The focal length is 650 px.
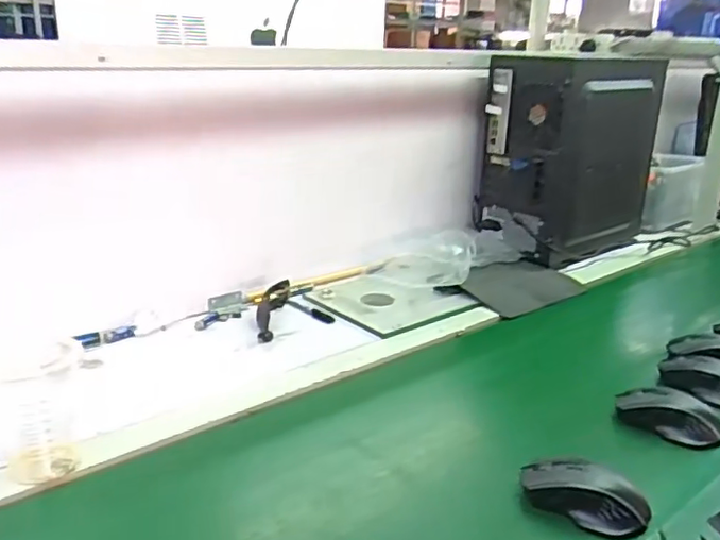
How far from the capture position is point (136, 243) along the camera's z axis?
0.96 m

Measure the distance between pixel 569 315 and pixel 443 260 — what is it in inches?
9.53

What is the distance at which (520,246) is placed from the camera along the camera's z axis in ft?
4.28

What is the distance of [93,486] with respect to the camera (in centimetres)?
65.5

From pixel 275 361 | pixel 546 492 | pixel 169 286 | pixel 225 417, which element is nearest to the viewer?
pixel 546 492

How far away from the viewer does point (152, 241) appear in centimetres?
97.4

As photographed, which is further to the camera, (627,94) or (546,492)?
(627,94)

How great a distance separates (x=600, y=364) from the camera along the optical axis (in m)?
0.95

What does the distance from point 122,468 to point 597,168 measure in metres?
1.01

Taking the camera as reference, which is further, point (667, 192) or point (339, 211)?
point (667, 192)

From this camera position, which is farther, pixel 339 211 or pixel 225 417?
pixel 339 211

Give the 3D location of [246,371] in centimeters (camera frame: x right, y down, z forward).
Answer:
(-14.8, 13.3, 85.7)

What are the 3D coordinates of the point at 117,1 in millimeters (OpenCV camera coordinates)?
(-373, -412, 1005)

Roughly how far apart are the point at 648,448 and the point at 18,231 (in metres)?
0.83

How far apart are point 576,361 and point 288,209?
522mm

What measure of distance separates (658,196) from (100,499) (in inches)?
54.27

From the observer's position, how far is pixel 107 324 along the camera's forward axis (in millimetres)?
947

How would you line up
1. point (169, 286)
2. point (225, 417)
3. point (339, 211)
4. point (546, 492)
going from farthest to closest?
point (339, 211) → point (169, 286) → point (225, 417) → point (546, 492)

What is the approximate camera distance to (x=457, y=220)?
4.336ft

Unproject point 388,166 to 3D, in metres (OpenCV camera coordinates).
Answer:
(0.053, -0.195, 1.228)

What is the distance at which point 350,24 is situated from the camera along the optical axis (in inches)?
53.60

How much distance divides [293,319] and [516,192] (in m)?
0.53

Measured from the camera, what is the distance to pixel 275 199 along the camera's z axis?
1.09 metres
